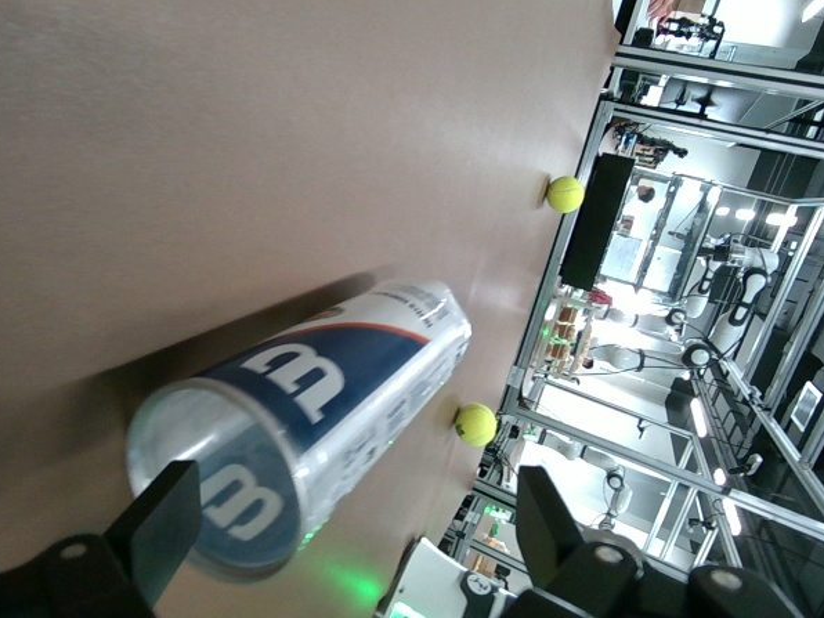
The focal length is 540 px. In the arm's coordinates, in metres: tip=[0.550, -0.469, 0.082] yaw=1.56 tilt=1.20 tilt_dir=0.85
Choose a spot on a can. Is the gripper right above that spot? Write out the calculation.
Can: at (326, 403)
Spot straight below the gripper: (286, 459)
Error right in the image: about 0.026 m
Error up in the image: about -0.001 m
Image right, in the arm's axes = (cos(yaw), sin(yaw)) = (cos(1.56), sin(1.56)) = (0.011, 1.000)
Image up, in the arm's axes = (-sin(yaw), cos(yaw)) = (-1.000, 0.011)
Move = error right * image right + error up * image up = 0.026 * (0.011, 1.000) + (-0.001) * (-1.000, 0.011) = (0.001, 0.026) m
Goal = tip + move = (0.550, -0.469) + (0.001, 0.026) = (0.551, -0.443) m
Length of the move = sqrt(0.001^2 + 0.026^2) = 0.026 m
Lined up (within 0.02 m)? 0.026 >= 0.02, so no
